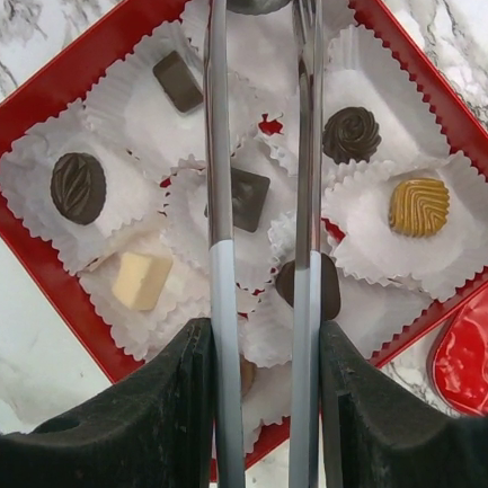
Prompt: How far must you still advance to be level with the red box at (59,85)? [m] Tell me briefly.
Response: Approximately 0.117 meters.

Prompt: Within 0.04 meters, is the end effector aimed at the red box at (59,85)? Yes or no?
Response: No.

